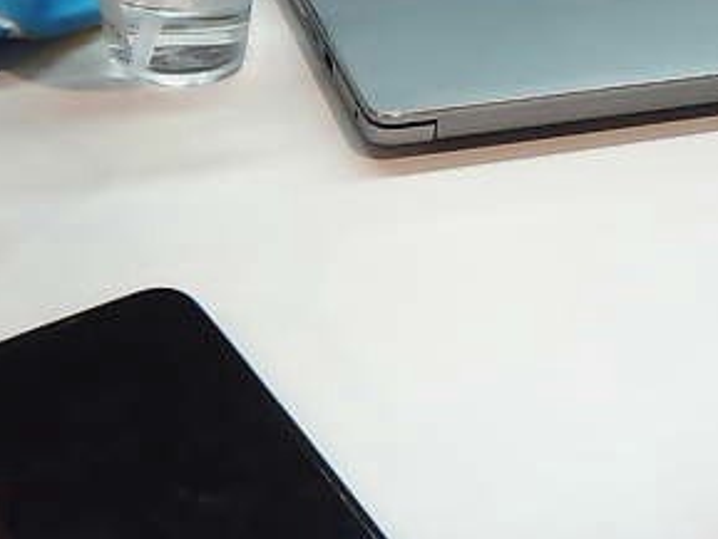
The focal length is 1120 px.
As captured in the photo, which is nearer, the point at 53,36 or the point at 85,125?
the point at 85,125

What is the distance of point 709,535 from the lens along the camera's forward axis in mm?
323

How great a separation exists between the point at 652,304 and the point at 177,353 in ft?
0.542

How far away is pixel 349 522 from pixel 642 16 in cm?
31.2

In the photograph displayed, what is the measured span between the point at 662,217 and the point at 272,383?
172mm

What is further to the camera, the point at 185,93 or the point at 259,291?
the point at 185,93

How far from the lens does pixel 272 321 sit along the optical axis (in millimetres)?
385

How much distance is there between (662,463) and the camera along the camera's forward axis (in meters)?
0.342

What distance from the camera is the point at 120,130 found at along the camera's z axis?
1.538 ft

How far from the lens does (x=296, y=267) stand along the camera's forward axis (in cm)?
40.7

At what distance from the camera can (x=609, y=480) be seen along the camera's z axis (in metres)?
0.337

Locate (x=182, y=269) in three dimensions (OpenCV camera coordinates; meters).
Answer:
(-0.061, 0.000, 0.404)

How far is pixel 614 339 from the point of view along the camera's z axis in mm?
383

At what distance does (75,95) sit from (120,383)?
0.183 metres

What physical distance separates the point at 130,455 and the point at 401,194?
0.161 metres

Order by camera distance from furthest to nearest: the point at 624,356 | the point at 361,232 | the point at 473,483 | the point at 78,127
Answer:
the point at 78,127 > the point at 361,232 > the point at 624,356 > the point at 473,483

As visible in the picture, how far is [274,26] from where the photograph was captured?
1.774ft

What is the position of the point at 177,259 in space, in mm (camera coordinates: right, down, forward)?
(-63, -4, 408)

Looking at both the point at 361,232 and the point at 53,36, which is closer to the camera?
the point at 361,232

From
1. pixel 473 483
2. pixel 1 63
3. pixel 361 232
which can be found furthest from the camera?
pixel 1 63

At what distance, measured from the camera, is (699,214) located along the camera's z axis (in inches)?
17.25

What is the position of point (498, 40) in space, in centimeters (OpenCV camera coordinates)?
(6.2, -10.3, 49.7)

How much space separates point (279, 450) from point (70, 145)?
0.619 ft
